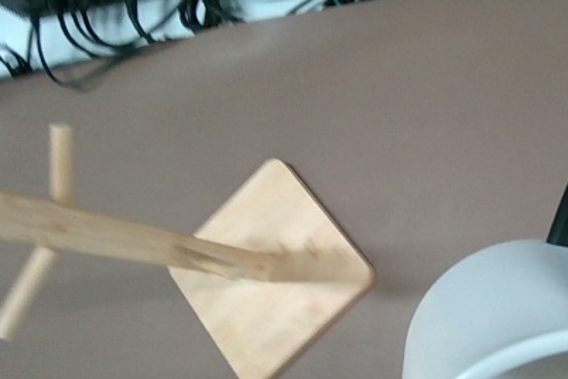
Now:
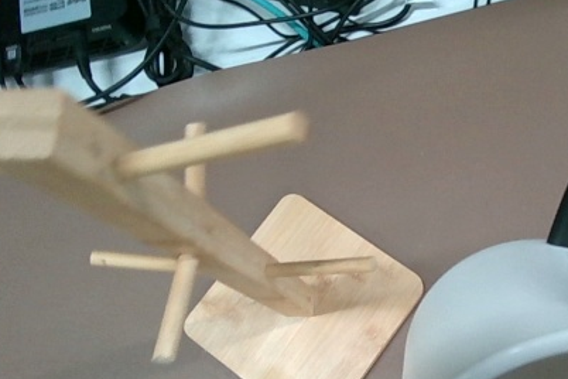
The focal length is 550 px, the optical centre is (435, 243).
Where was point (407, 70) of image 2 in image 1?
[414, 40]
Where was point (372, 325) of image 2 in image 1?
[315, 303]
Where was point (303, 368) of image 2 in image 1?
[250, 328]
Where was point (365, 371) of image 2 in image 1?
[300, 345]
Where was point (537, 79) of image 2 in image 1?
[549, 68]
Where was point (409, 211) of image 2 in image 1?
[378, 196]
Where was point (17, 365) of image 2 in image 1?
[57, 267]
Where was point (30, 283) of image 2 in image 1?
[74, 200]
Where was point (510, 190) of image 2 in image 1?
[484, 192]
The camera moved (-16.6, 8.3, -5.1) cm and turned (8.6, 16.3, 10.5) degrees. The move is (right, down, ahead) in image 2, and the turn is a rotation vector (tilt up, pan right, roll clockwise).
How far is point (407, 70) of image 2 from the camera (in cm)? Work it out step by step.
Match in image 1: (414, 40)
Lens distortion: small
Without the rotation = (414, 40) rotated by (-8.6, -16.3, -10.5) degrees = (225, 142)
Disparity in x = 225 - 407 = -182 px
Pixels from centre = 225 - 435 = -210 px
Depth = (focal length · move right - pixels from centre · move ahead) / disparity = (550 · (-16.6) - (-210) · (-5.1)) / (-182) = (-9130 - 1071) / (-182) = -10201 / (-182) = 56.0 cm
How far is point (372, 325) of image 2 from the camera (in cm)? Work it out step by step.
Match in image 1: (315, 303)
Lens distortion: small
Without the rotation = (315, 303) rotated by (-8.6, -16.3, -10.5) degrees = (152, 440)
Disparity in x = 152 - 372 = -220 px
Pixels from centre = 152 - 435 = -283 px
Depth = (focal length · move right - pixels from centre · move ahead) / disparity = (550 · (-16.6) - (-283) · (-5.1)) / (-220) = (-9130 - 1443.3) / (-220) = -10573.3 / (-220) = 48.1 cm
